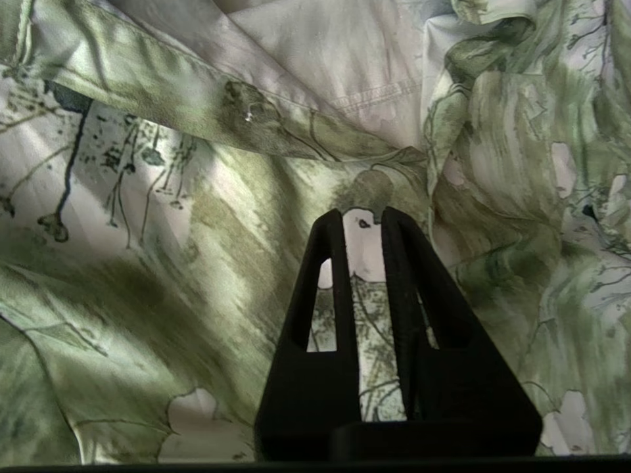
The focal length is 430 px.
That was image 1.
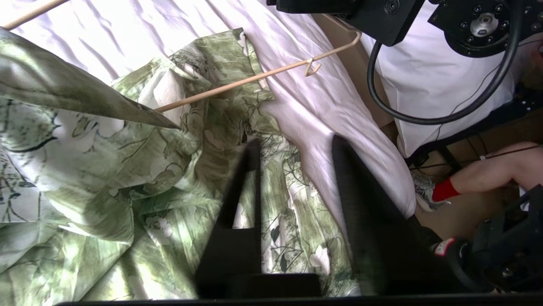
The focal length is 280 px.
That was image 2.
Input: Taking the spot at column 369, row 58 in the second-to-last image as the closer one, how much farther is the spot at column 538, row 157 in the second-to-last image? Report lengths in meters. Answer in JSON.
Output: {"result_m": 0.074}
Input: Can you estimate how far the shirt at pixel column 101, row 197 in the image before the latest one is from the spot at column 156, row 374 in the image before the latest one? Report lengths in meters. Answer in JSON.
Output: {"result_m": 0.072}
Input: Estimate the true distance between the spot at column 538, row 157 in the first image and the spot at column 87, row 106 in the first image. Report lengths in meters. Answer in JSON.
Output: {"result_m": 0.294}
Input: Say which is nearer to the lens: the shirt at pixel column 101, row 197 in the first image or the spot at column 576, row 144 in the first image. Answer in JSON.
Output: {"result": "shirt at pixel column 101, row 197 in the first image"}
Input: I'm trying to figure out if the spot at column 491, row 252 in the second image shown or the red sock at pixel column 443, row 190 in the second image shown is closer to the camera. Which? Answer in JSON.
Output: {"result": "spot at column 491, row 252 in the second image shown"}
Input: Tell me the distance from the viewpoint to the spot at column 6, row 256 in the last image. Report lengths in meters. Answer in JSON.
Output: {"result_m": 0.263}
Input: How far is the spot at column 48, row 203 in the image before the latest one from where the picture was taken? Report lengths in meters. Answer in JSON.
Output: {"result_m": 0.152}
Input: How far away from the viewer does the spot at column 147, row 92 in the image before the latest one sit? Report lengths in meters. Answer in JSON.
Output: {"result_m": 0.154}
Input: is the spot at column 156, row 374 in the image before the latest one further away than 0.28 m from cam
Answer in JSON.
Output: {"result": false}
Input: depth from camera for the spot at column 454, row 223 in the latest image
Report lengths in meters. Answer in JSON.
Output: {"result_m": 1.372}
